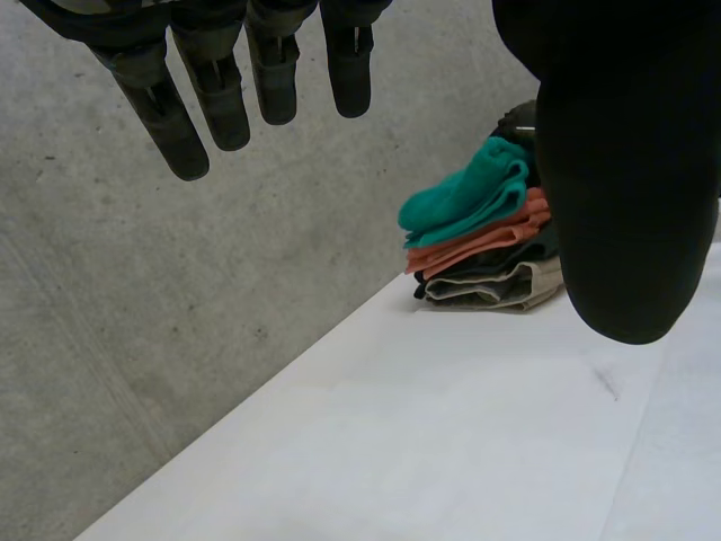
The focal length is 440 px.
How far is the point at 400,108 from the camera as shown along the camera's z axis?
39.87 inches

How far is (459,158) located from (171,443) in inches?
36.05

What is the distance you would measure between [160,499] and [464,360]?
0.40 meters

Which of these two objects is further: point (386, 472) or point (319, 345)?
point (319, 345)

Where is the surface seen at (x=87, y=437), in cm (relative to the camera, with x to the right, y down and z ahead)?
(-34.7, 20.7, 55.5)

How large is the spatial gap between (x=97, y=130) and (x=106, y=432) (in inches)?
15.88

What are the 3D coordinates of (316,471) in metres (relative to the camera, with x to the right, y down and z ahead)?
(-0.045, 0.195, 0.436)

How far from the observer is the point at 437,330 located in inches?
23.91

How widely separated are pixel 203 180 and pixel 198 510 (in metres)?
0.46

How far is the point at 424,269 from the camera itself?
638 millimetres

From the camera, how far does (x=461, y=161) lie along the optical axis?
1.15m

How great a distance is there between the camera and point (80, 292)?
0.57 meters

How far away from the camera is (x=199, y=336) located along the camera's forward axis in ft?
2.17

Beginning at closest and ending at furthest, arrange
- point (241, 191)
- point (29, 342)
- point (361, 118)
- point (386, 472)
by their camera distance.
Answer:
point (386, 472) → point (29, 342) → point (241, 191) → point (361, 118)

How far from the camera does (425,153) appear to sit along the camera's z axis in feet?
3.46

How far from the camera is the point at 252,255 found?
0.73 metres

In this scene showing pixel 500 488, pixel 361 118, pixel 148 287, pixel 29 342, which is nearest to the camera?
pixel 500 488

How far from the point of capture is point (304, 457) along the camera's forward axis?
0.47 metres

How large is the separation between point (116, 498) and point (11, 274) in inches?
12.23

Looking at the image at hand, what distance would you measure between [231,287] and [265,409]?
0.20 meters

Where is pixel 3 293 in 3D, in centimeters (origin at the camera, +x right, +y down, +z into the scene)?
(-42.0, 2.3, 51.4)

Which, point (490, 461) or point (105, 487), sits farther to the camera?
point (105, 487)

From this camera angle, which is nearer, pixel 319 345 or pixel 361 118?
pixel 319 345
